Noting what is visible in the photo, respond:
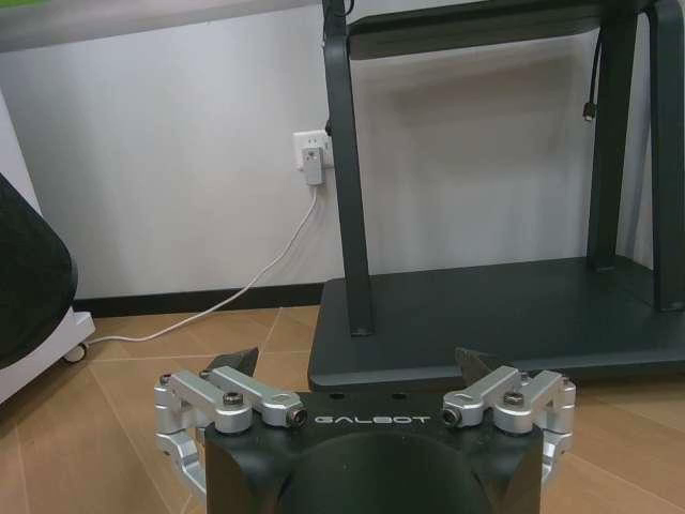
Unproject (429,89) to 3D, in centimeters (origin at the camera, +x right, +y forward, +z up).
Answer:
(20.2, 91.5, 37.4)

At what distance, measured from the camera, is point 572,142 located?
924 mm

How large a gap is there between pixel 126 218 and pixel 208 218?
218mm

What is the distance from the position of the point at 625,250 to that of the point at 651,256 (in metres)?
0.09

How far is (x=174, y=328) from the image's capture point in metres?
1.05

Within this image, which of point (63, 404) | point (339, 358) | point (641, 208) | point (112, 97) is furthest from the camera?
point (112, 97)

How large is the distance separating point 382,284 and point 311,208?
253mm

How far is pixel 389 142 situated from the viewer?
0.96 metres

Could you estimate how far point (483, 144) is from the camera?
942 mm

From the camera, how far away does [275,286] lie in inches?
43.09

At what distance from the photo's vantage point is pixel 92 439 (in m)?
0.68

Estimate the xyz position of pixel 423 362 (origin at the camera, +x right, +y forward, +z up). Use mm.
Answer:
(133, 646, -158)

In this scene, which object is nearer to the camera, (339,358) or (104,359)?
(339,358)

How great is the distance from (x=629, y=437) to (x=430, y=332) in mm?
309

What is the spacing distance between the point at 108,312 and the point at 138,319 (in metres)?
0.11

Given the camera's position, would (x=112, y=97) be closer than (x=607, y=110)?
No

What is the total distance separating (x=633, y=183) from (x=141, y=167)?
111.1 cm

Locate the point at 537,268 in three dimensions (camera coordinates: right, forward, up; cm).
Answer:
(45.2, 94.0, -1.9)

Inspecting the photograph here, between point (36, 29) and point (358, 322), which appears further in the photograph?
point (36, 29)

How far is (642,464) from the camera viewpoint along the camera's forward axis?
0.53 meters

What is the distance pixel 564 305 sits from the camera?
761mm

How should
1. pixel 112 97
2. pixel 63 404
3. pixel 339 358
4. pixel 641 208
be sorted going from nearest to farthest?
pixel 339 358 < pixel 63 404 < pixel 641 208 < pixel 112 97

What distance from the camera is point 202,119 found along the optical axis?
981 mm
